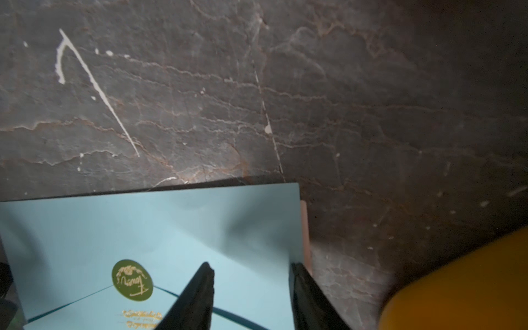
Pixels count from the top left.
gripper to the blue envelope near (171, 228): go left or go right?
left

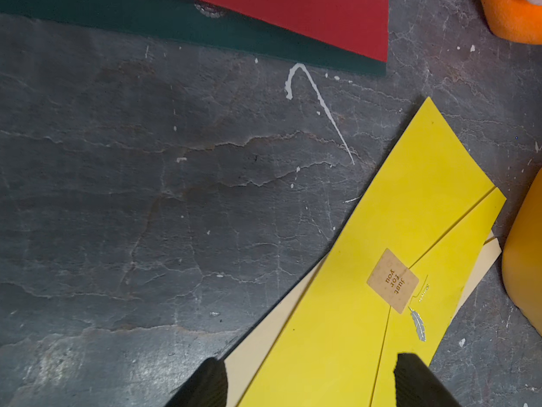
gripper to the yellow envelope near (369, 286): go left or go right?
right

